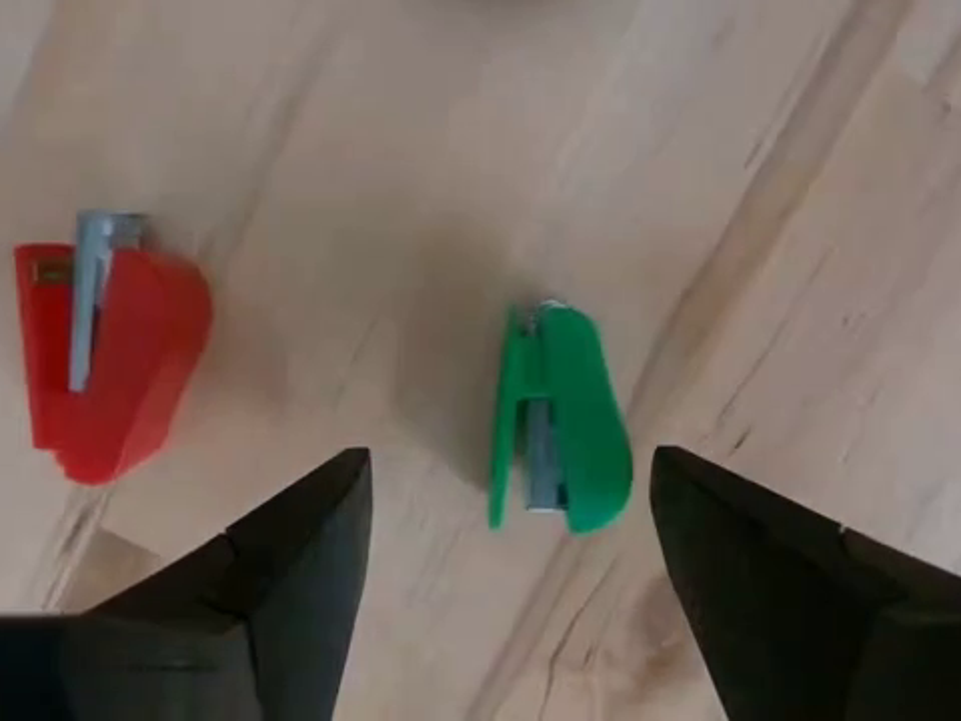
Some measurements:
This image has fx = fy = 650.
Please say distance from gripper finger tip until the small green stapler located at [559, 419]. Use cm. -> 1.1 cm
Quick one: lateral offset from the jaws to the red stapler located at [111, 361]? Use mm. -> 69 mm left
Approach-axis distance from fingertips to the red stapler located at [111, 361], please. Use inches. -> 0.2 in
